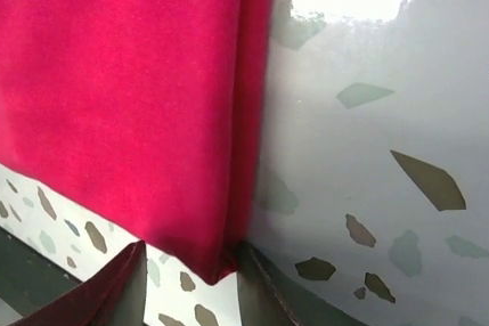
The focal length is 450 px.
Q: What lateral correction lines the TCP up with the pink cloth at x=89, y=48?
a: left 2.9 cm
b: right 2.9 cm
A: a
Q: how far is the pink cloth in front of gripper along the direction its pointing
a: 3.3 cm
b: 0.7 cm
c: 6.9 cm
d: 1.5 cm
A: a
